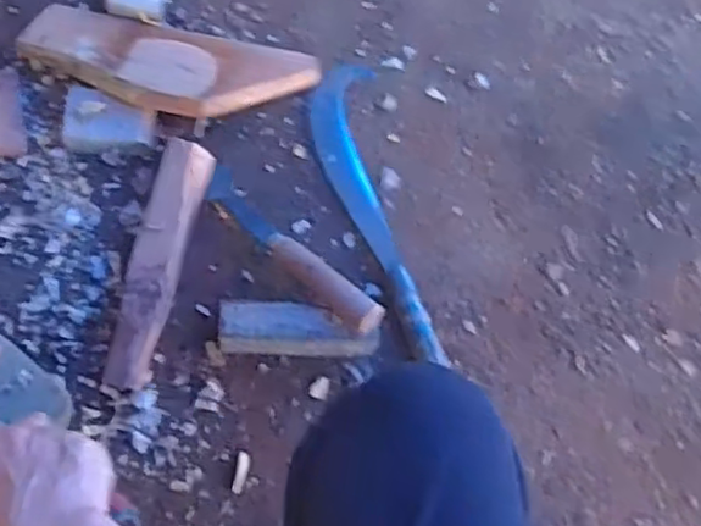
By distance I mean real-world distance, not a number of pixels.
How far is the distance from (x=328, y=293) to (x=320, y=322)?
0.030m

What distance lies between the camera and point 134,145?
2.892 ft

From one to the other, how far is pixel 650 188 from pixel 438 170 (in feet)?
0.864

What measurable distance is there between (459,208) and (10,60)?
575 mm

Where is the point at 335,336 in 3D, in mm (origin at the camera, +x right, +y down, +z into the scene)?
(-19, 69, 827)

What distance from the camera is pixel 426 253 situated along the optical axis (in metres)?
0.912

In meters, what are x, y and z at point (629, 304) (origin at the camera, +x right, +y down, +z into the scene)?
(0.305, 0.037, 0.950)

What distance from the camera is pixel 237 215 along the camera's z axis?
2.879ft

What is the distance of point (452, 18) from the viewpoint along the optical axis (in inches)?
41.19

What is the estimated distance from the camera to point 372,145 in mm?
951

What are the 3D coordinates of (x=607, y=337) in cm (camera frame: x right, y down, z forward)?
(27.2, 7.1, 92.6)

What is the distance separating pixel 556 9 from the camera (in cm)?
107.3

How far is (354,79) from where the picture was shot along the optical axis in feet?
3.250

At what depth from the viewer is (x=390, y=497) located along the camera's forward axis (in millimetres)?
534

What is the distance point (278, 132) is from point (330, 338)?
277 millimetres

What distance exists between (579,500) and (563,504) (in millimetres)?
16

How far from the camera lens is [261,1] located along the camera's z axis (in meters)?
1.008
